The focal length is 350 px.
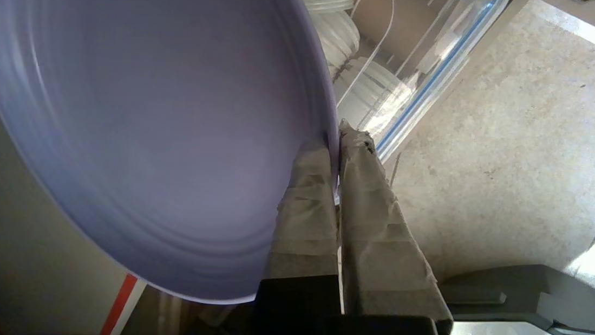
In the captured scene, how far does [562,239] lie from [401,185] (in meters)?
0.272

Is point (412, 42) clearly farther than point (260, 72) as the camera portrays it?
Yes

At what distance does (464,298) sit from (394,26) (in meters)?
0.372

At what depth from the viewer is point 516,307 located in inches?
17.33

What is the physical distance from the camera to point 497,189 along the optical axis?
581 millimetres

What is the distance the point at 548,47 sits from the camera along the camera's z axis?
1.612ft

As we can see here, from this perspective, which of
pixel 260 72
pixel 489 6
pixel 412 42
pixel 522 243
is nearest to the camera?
pixel 260 72

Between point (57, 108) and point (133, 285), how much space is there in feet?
0.463

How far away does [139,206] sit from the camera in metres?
0.195

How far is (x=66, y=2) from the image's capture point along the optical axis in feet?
0.535

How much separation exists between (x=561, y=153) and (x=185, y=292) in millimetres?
589

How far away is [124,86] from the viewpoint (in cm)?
17.9

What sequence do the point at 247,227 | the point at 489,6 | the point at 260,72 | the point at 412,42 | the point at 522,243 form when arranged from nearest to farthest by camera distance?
the point at 260,72
the point at 247,227
the point at 489,6
the point at 412,42
the point at 522,243

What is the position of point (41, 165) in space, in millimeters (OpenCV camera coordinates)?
(-136, -1, 186)

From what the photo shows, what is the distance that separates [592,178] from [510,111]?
6.17 inches

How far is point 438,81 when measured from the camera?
30.2 cm

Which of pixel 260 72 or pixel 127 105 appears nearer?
pixel 260 72

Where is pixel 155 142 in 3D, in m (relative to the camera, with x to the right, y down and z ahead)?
(-0.075, -0.013, 0.186)

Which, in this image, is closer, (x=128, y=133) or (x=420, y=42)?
(x=128, y=133)

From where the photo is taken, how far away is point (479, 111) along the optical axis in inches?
21.96

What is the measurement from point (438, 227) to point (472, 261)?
8.8 centimetres

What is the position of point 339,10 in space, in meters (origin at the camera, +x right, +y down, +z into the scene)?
(0.043, -0.157, 0.341)

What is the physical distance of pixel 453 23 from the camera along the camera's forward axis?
0.922 feet
